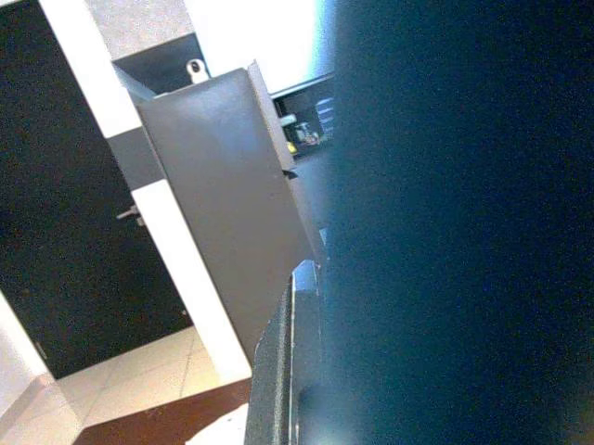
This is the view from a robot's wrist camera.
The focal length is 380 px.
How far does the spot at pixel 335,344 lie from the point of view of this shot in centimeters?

About 7 cm from the camera.

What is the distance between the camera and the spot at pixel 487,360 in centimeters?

I'd estimate 5 cm.

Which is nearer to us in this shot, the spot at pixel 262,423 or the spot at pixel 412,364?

The spot at pixel 412,364 is the nearer one.

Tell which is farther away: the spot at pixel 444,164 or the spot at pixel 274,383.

The spot at pixel 274,383, it's more distant.

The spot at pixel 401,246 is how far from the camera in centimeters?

That's 5 cm.

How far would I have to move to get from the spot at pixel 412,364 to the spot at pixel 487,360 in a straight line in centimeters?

I'd say 1 cm.

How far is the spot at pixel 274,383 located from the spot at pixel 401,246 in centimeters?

Looks like 4 cm.

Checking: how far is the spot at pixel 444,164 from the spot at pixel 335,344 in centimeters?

About 4 cm.

